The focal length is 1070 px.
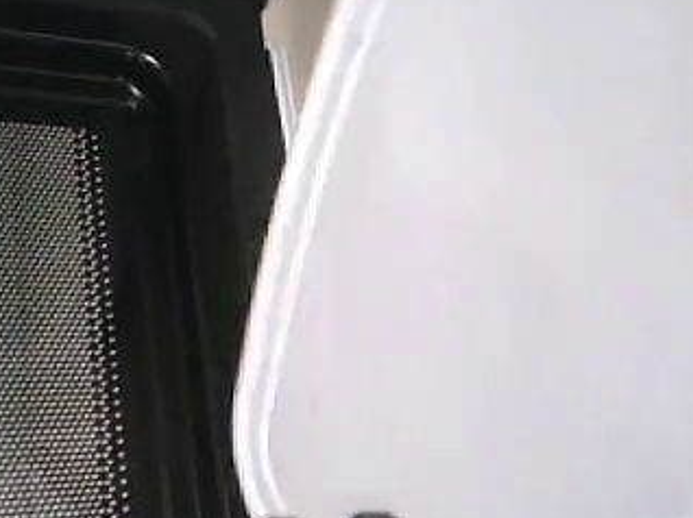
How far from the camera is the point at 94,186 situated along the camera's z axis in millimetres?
364

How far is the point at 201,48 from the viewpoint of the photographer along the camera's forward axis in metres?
0.393

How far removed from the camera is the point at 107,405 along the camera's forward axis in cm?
33.1

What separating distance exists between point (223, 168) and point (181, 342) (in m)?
0.063

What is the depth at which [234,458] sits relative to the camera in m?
0.317

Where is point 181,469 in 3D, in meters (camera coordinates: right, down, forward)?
(-0.051, 0.065, 0.329)

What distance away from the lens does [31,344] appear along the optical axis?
329 millimetres

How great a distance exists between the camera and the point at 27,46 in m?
0.370

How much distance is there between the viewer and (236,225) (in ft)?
1.178

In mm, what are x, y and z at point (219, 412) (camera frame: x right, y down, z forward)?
(-40, 48, 330)

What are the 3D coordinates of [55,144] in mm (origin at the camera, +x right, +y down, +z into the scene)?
(-99, -39, 365)

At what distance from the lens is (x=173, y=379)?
13.45 inches

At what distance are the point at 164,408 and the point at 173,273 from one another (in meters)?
0.048

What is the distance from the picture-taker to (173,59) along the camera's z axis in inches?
15.26
